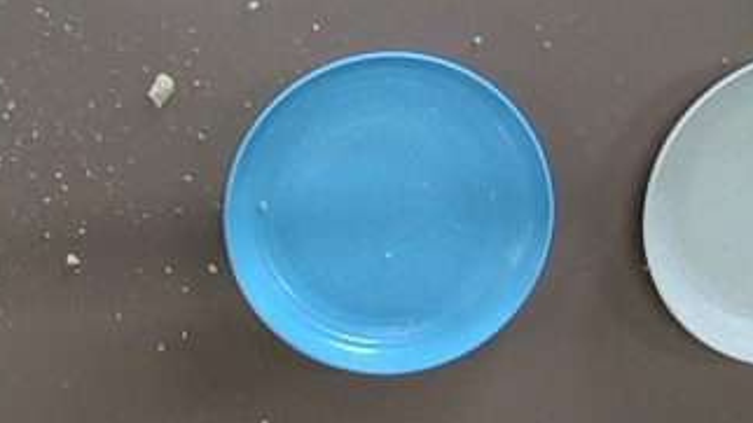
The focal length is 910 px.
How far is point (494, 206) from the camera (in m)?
0.555
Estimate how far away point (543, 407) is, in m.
0.591
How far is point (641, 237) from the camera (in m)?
0.568
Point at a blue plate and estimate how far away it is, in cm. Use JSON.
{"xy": [391, 195], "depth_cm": 55.7}
